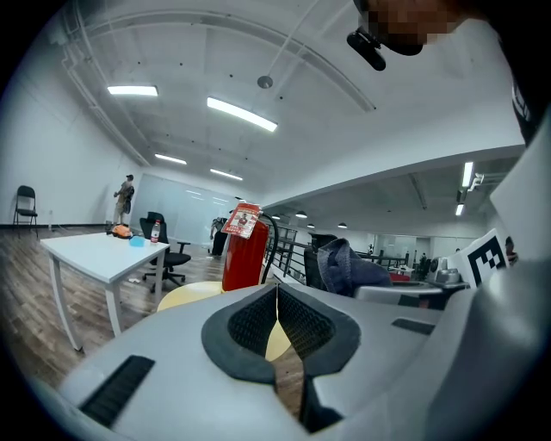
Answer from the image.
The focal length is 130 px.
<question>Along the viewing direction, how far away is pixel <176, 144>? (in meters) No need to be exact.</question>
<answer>3.8</answer>
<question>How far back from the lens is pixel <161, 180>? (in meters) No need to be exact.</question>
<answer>4.3</answer>
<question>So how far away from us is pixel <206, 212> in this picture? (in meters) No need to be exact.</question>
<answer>5.1</answer>
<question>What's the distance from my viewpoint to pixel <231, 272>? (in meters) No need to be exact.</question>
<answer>0.4</answer>
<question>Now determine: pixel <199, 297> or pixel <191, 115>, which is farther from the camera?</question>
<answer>pixel <191, 115></answer>
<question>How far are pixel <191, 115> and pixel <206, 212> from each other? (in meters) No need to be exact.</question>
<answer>3.6</answer>
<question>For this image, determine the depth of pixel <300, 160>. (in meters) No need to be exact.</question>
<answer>3.5</answer>
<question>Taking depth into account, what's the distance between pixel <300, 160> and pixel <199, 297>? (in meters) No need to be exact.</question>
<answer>3.8</answer>
